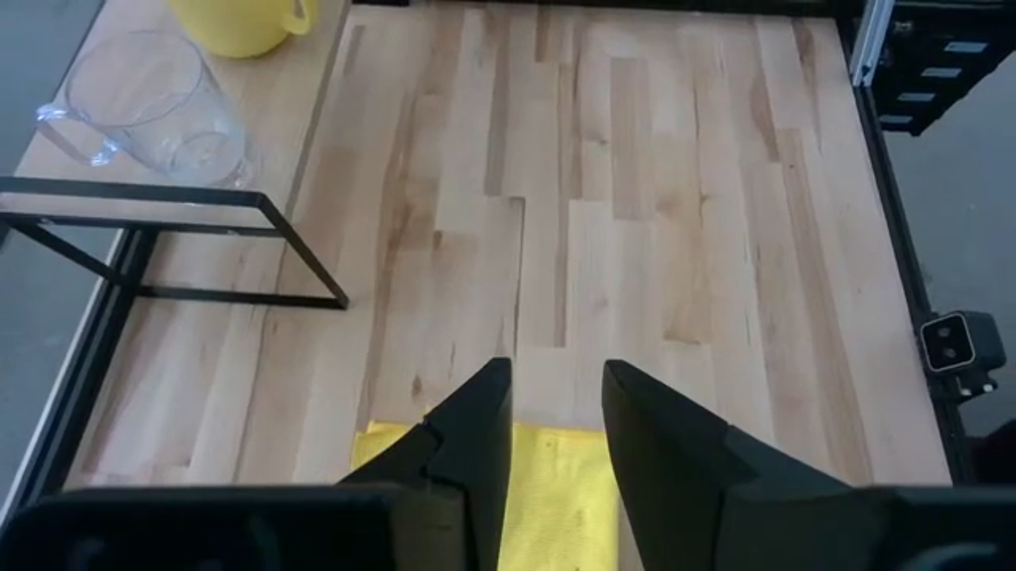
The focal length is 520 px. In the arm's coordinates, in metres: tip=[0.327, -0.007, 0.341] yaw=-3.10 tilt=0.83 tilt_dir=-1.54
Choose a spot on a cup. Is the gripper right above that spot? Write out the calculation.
Cup: at (143, 94)
Spot straight below the gripper: (523, 510)
Error right in the picture ≈ -0.238 m
Error up in the picture ≈ 0.220 m
Picture right, in the arm's axes = (cos(yaw), sin(yaw)) = (cos(-3.10), sin(-3.10)) = (-0.999, -0.042)
Picture up, in the arm's axes = (-sin(yaw), cos(yaw)) = (0.042, -0.999)
Move = error right * picture right + error up * picture up = -0.238 * (-0.999, -0.042) + 0.220 * (0.042, -0.999) = (0.247, -0.210) m
Target = tip + move = (0.327, -0.007) + (0.247, -0.210) = (0.574, -0.217) m
Distance to move = sqrt(0.247^2 + (-0.210)^2) = 0.324 m
Lined up (within 0.02 m)? 0.324 >= 0.02, so no
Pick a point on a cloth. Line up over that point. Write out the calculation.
Cloth: at (559, 536)
Spot straight below the gripper: (523, 510)
Error right in the picture ≈ 0.028 m
Error up in the picture ≈ -0.019 m
Picture right, in the arm's axes = (cos(yaw), sin(yaw)) = (cos(-3.10), sin(-3.10)) = (-0.999, -0.042)
Picture up, in the arm's axes = (-sin(yaw), cos(yaw)) = (0.042, -0.999)
Move = error right * picture right + error up * picture up = 0.028 * (-0.999, -0.042) + (-0.019) * (0.042, -0.999) = (-0.029, 0.018) m
Target = tip + move = (0.327, -0.007) + (-0.029, 0.018) = (0.298, 0.011) m
Distance to move = sqrt((-0.029)^2 + 0.018^2) = 0.034 m
Lined up before the move (within 0.02 m)? 0.034 >= 0.02, so no
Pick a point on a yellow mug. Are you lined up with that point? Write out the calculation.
Yellow mug: at (238, 26)
Spot straight below the gripper: (523, 510)
Error right in the picture ≈ -0.207 m
Error up in the picture ≈ 0.305 m
Picture right, in the arm's axes = (cos(yaw), sin(yaw)) = (cos(-3.10), sin(-3.10)) = (-0.999, -0.042)
Picture up, in the arm's axes = (-sin(yaw), cos(yaw)) = (0.042, -0.999)
Move = error right * picture right + error up * picture up = -0.207 * (-0.999, -0.042) + 0.305 * (0.042, -0.999) = (0.220, -0.296) m
Target = tip + move = (0.327, -0.007) + (0.220, -0.296) = (0.547, -0.303) m
Distance to move = sqrt(0.220^2 + (-0.296)^2) = 0.369 m
Lined up (within 0.02 m)? 0.369 >= 0.02, so no
